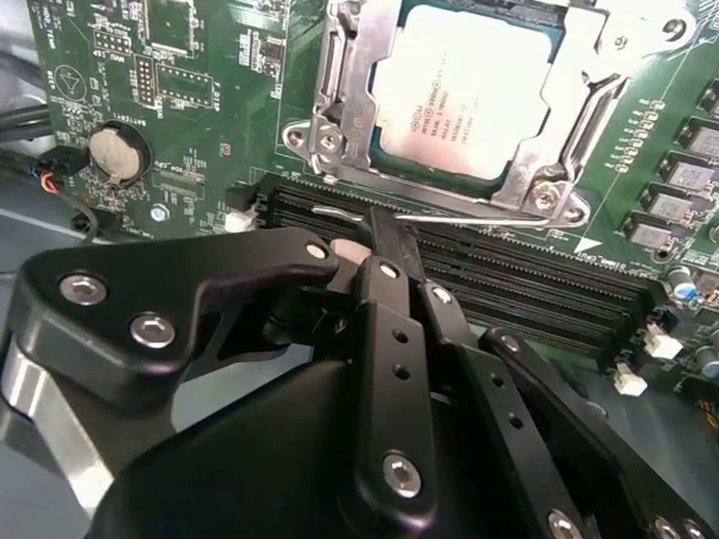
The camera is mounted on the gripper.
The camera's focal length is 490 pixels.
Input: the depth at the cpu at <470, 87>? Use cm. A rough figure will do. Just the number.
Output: 14
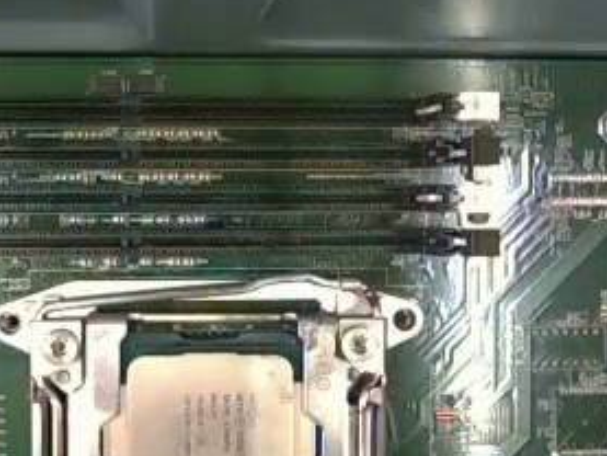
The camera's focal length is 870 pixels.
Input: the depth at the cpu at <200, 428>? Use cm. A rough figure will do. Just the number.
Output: 20
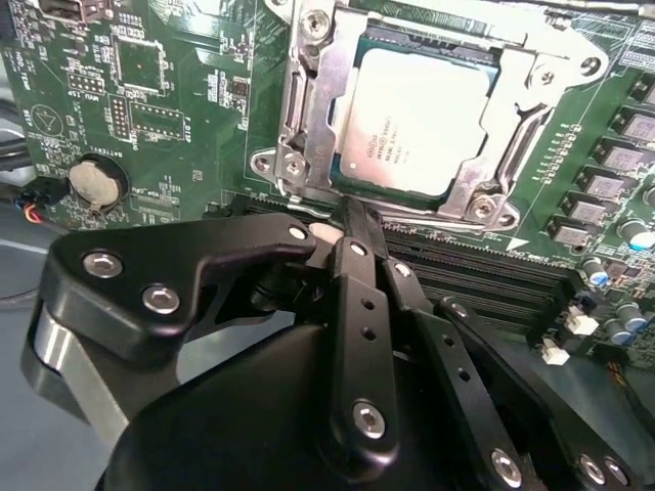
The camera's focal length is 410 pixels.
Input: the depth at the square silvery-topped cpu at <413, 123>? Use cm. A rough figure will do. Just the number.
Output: 13
